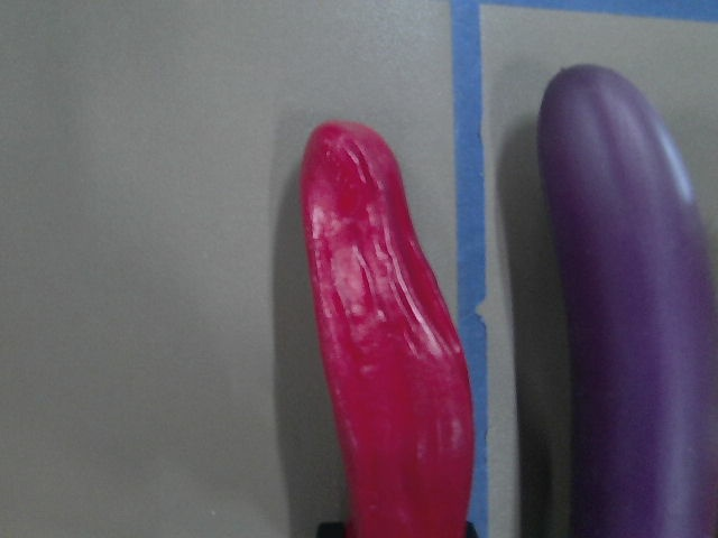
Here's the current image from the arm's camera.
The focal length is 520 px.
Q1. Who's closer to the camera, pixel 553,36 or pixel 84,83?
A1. Pixel 84,83.

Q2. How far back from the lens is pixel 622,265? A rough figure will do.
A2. Around 14 centimetres.

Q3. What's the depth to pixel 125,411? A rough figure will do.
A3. Around 15 centimetres.

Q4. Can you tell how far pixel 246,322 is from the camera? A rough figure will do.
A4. Around 15 centimetres.

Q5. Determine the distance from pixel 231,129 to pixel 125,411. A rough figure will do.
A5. Around 9 centimetres.

